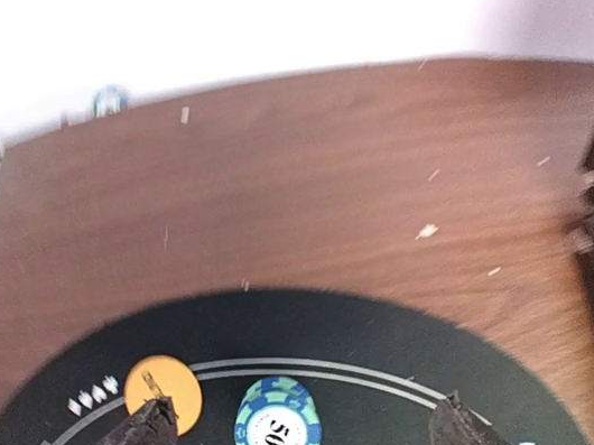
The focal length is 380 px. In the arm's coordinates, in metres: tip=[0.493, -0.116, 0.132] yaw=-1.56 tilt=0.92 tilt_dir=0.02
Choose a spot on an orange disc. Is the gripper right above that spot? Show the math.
Orange disc: pixel (158, 377)
Where the gripper would land: (306, 417)
Error right in the image ≈ -0.089 m
Error up in the image ≈ 0.018 m
Image right, in the arm's axes = (cos(yaw), sin(yaw)) = (cos(-1.56), sin(-1.56)) = (0.011, -1.000)
Image up, in the arm's axes = (-sin(yaw), cos(yaw)) = (1.000, 0.011)
Move = error right × image right + error up × image up = -0.089 × (0.011, -1.000) + 0.018 × (1.000, 0.011) = (0.017, 0.089) m
Goal = tip + move = (0.493, -0.116) + (0.017, 0.089) = (0.510, -0.027) m
Length of the move = √(0.017² + 0.089²) = 0.091 m
Lined up (within 0.02 m)? 0.091 ≥ 0.02, so no
